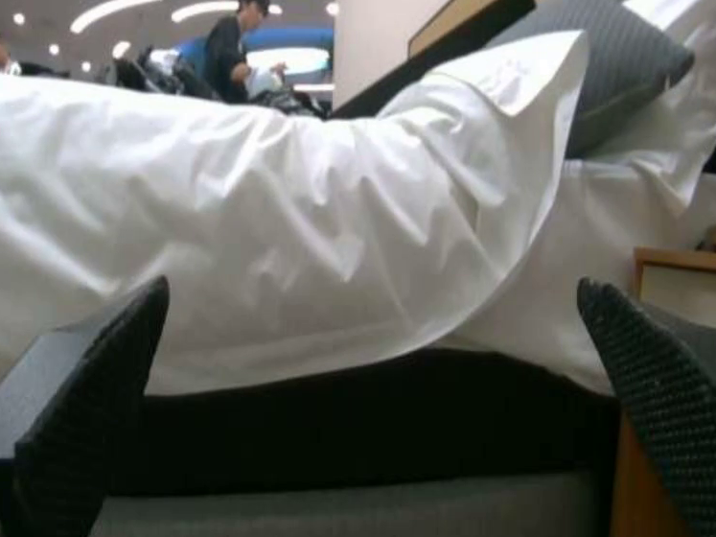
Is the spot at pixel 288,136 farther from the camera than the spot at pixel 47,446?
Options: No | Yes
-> Yes
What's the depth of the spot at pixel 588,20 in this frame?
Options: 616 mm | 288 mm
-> 616 mm
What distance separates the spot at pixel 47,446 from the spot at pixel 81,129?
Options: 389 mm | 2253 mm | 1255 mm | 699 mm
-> 389 mm
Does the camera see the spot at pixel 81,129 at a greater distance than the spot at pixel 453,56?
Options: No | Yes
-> No
